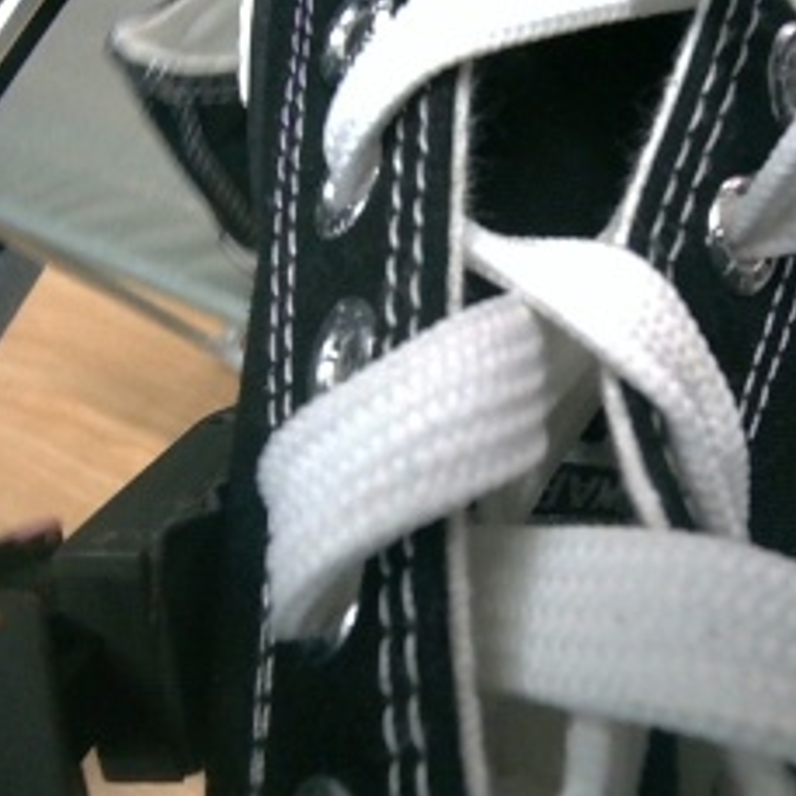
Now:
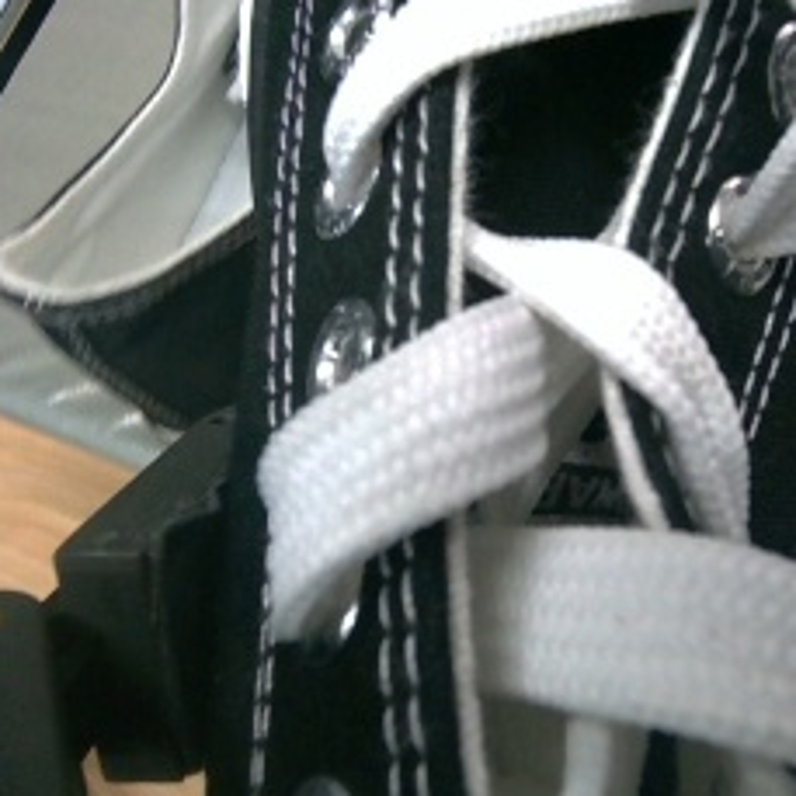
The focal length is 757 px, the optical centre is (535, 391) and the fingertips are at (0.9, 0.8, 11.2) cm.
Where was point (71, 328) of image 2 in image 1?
[186, 105]
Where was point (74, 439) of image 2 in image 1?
[146, 282]
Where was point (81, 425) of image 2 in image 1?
[155, 267]
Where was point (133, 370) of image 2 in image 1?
[235, 166]
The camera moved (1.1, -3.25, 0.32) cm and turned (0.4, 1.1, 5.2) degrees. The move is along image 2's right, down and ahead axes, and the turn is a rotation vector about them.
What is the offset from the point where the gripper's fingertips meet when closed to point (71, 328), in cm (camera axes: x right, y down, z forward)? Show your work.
Same point in image 1: (186, 105)
Lens distortion: small
Corrected for the turn = (186, 105) rotated by (-0.4, -1.1, -5.2) degrees = (145, 142)
Parallax in y = 142 - 328 = -186 px
Pixels from centre = 142 - 391 = -249 px
Depth = (focal length * move down - pixels from centre * move ahead) / parallax = (757 * (-3.25) - (-249) * 0.32) / (-186) = (-2460.25 - (-79.68)) / (-186) = -2380.57 / (-186) = 12.8 cm
Right of the camera = (x - centre x) * depth / focal length = (71 - 535) * 12.8 / 757 = -7.8 cm
Down from the camera = (y - centre y) * depth / focal length = (328 - 391) * 12.8 / 757 = -1.1 cm
Offset = (right, down, depth) - fingertips = (-7.8, -1.1, 12.8) - (0.9, 0.8, 11.2) = (-8.7, -1.9, 1.6) cm
Would closing now pinch that exact spot? no
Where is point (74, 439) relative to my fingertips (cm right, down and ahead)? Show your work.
Same point in image 1: (146, 282)
Lens distortion: small
Corrected for the turn = (146, 282) rotated by (-0.4, -1.1, -5.2) degrees = (120, 323)
Parallax in y = 323 - 439 = -116 px
Pixels from centre = 323 - 391 = -68 px
Depth = (focal length * move down - pixels from centre * move ahead) / parallax = (757 * (-3.25) - (-68) * 0.32) / (-116) = (-2460.25 - (-21.76)) / (-116) = -2438.49 / (-116) = 21.0 cm
Right of the camera = (x - centre x) * depth / focal length = (74 - 535) * 21.0 / 757 = -12.8 cm
Down from the camera = (y - centre y) * depth / focal length = (439 - 391) * 21.0 / 757 = 1.3 cm
Offset = (right, down, depth) - fingertips = (-12.8, 1.3, 21.0) - (0.9, 0.8, 11.2) = (-13.7, 0.5, 9.8) cm
Would closing now pinch that exact spot? no
